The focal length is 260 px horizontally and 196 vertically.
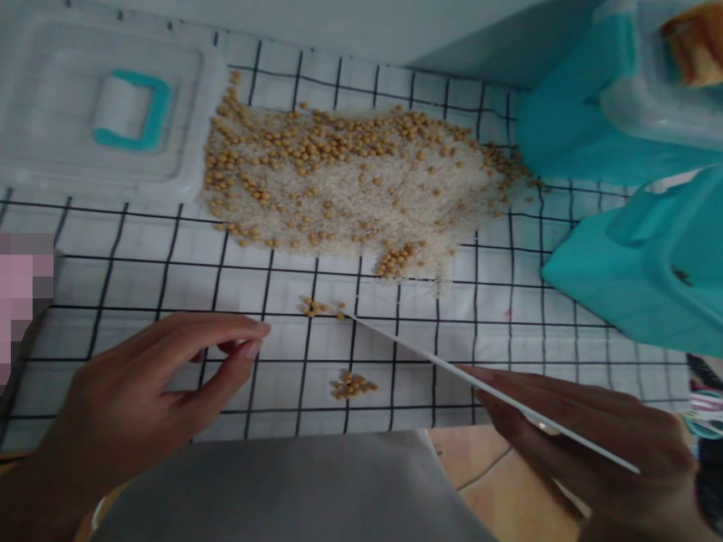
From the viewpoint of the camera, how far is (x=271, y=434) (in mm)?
200

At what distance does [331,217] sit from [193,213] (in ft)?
0.364

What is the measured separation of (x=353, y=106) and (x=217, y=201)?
0.587 ft

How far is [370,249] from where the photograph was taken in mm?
236

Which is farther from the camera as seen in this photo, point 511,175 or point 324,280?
point 511,175

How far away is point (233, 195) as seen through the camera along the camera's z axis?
0.204 metres

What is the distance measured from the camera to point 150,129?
0.656 feet

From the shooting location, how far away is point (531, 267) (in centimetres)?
27.1

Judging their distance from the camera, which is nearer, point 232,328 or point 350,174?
point 232,328

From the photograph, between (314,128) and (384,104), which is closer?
(314,128)

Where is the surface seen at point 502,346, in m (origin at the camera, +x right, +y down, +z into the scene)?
(0.131, 0.094, 0.255)

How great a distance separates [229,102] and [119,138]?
3.71 inches

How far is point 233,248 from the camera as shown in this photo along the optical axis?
21.1 cm

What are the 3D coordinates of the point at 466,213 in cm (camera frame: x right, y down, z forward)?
(10.1, -7.4, 25.7)

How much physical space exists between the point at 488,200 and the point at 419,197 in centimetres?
7.7

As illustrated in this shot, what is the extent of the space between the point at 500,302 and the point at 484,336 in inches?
1.77

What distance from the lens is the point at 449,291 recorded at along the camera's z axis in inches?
9.80

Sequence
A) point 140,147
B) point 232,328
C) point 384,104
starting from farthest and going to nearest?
1. point 384,104
2. point 140,147
3. point 232,328

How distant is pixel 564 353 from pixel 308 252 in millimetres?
279

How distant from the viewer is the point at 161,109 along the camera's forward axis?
0.669ft

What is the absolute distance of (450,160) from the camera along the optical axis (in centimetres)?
23.1

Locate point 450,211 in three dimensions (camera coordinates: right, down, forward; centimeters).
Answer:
(8.3, -7.4, 25.1)

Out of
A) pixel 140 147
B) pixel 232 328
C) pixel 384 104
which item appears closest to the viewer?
pixel 232 328
